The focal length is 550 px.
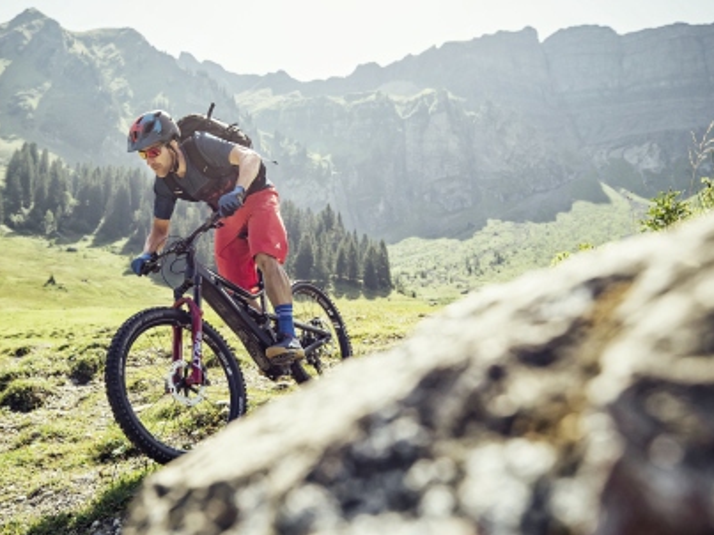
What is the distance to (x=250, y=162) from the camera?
756 centimetres

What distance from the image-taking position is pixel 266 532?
142 centimetres

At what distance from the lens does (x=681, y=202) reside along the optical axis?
29.8 feet

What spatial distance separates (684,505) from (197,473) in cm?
145

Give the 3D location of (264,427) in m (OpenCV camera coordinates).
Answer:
(-0.35, 0.60, 1.98)

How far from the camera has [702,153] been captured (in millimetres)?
7343

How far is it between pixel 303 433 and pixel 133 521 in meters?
0.76

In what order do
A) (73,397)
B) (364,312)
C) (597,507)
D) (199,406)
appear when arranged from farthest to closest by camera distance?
(364,312), (73,397), (199,406), (597,507)

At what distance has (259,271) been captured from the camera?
8.26 metres

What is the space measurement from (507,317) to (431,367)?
30 centimetres

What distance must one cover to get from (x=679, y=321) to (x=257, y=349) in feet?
22.6

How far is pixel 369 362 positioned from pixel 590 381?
102cm

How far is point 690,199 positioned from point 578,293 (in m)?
9.26

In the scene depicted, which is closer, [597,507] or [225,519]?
[597,507]

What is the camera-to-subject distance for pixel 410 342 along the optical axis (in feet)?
7.17

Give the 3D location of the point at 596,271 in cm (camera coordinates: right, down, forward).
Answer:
(72, 2, 178)

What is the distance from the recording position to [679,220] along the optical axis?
345 inches

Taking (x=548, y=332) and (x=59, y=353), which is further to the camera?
(x=59, y=353)

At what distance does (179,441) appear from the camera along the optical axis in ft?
23.7

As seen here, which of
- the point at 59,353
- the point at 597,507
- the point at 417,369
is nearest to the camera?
the point at 597,507

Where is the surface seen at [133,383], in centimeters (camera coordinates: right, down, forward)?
(-459, 238, 1062)

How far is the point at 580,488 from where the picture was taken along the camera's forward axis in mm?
1205
